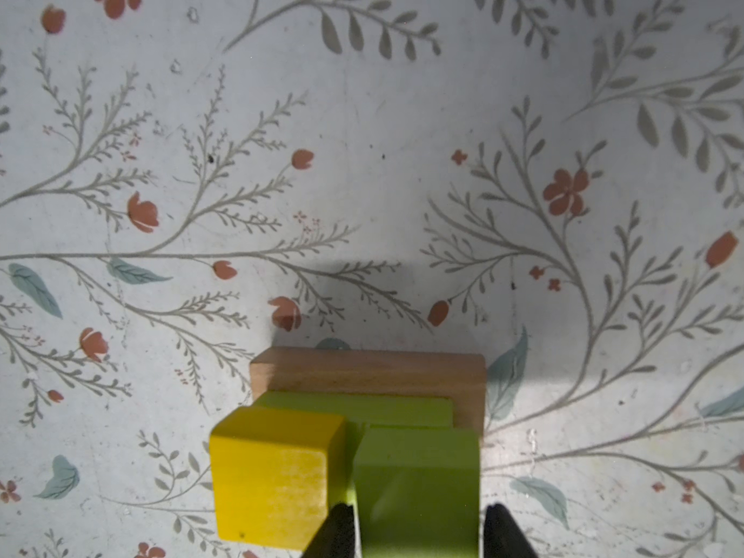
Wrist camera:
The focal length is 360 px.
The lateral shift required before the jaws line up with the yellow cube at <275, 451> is 3.3 cm left.
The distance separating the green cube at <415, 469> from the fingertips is 2.1 cm.
